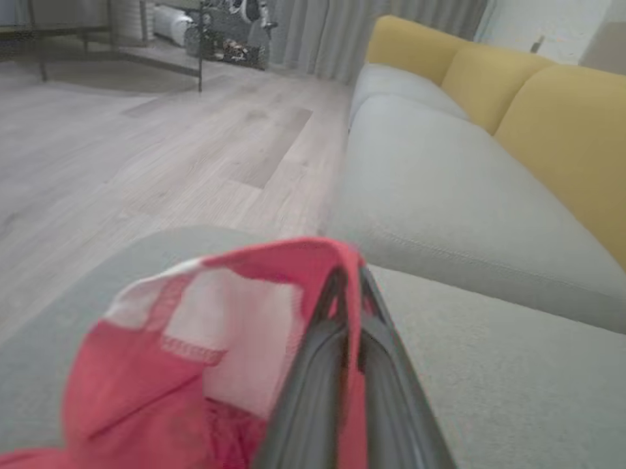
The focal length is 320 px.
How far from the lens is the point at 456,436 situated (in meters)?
0.19

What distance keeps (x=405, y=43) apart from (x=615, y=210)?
219.9cm

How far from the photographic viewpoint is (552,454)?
0.19 meters

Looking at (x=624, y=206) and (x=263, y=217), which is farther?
(x=263, y=217)

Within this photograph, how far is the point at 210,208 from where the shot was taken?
3.327 feet

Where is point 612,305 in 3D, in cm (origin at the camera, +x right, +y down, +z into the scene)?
(50.6, 11.9, 46.9)

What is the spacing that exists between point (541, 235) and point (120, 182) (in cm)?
112.7

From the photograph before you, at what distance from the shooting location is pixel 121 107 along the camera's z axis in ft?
4.97

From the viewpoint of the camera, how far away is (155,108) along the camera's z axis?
160.0cm

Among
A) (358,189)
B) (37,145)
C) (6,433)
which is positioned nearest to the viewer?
(6,433)

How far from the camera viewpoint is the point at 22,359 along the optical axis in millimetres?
203

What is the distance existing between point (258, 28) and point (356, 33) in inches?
36.95

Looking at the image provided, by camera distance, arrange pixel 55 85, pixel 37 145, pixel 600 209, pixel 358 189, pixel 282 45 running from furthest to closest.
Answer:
1. pixel 282 45
2. pixel 55 85
3. pixel 37 145
4. pixel 600 209
5. pixel 358 189

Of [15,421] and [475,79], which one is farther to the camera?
[475,79]

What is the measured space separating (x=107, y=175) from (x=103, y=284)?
0.95 metres

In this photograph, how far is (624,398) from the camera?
0.775 ft

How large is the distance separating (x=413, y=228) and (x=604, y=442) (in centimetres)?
33.6

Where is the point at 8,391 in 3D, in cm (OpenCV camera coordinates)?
(-17.4, 8.9, 18.6)

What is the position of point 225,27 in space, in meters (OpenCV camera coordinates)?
(-0.715, -1.724, 2.764)

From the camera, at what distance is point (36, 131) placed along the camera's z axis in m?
1.19

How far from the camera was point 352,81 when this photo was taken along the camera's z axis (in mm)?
3303

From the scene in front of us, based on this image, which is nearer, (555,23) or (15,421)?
(15,421)

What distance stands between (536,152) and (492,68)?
78.8 cm
